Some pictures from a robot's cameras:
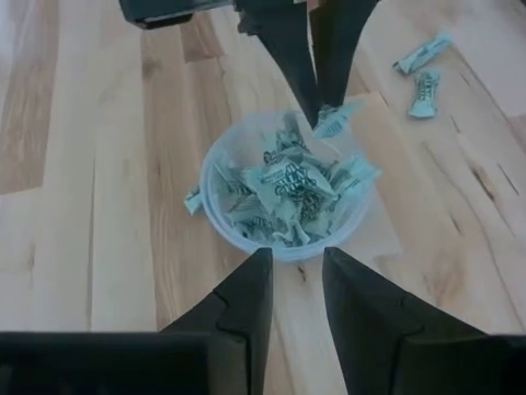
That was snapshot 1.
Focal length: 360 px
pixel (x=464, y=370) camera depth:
4.3 centimeters
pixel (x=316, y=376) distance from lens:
21.4 centimeters
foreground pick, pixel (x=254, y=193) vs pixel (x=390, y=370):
pixel (x=390, y=370)
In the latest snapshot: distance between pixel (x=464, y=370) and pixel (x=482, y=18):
43.0 centimeters
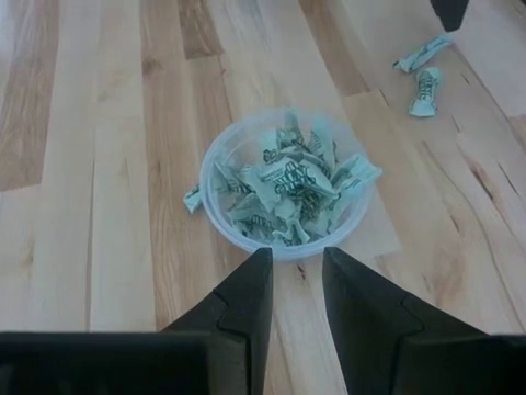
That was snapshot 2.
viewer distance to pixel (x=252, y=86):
33.1 centimeters
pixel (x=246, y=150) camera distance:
24.8 centimeters
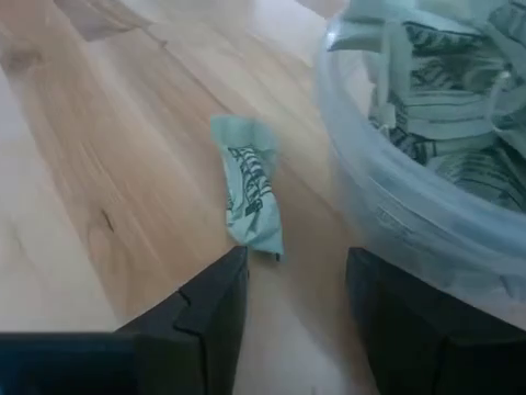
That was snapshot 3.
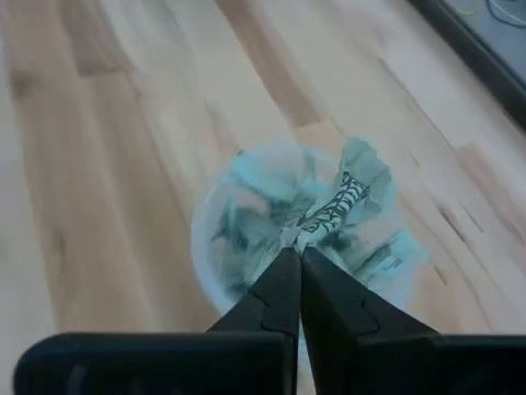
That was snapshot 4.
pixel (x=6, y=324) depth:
17.0 centimeters
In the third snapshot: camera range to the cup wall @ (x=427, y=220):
8.4 centimeters
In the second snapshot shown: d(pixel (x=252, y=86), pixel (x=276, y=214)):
16.6 centimeters
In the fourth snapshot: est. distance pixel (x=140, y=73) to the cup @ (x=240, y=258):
18.1 centimeters
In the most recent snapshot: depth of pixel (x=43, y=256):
19.0 centimeters
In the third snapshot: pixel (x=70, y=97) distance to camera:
14.7 centimeters
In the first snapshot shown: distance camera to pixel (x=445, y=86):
32.1 centimeters
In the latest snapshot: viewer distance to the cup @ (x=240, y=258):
15.9 centimeters
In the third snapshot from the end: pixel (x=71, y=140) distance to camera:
31.2 centimeters
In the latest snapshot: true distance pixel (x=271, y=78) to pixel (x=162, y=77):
8.7 centimeters
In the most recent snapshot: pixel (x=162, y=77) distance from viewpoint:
26.9 centimeters
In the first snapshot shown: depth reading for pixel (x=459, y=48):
34.4 centimeters
